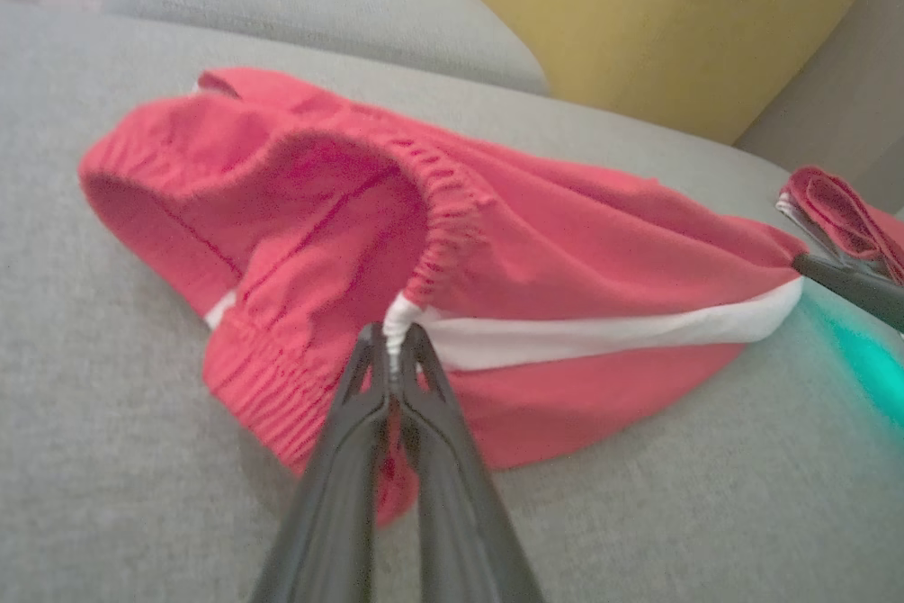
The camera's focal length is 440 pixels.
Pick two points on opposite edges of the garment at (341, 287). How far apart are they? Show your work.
Actual size ≈ 22.3 cm
Endpoints: (102, 219), (692, 387)
Size in pixels = sqrt((692 - 102)^2 + (387 - 219)^2) = 613 px
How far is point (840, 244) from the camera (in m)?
0.323
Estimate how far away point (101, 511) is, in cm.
10.0
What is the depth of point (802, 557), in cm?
15.4
